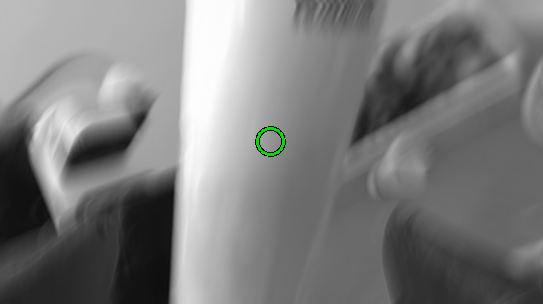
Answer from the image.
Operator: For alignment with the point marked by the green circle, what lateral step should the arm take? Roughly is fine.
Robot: right 6 millimeters
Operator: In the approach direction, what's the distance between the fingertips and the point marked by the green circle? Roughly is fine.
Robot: 17 millimeters
